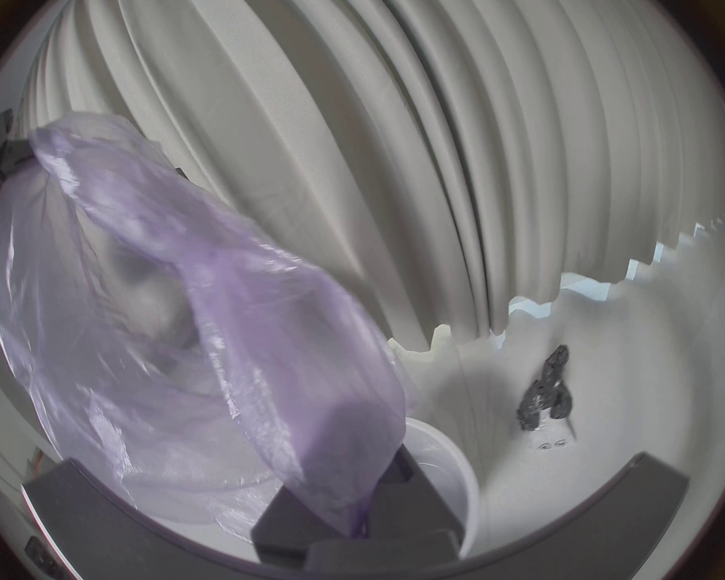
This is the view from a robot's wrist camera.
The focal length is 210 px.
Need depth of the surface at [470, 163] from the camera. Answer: 27.3 cm
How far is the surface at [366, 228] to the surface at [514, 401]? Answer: 48.0 cm
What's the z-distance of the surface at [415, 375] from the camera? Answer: 53.3 cm
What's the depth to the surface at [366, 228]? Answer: 36.6 cm
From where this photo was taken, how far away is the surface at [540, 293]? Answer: 45.3 cm
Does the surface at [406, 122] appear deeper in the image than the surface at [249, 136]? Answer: No
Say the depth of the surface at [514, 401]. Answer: 35.9 cm
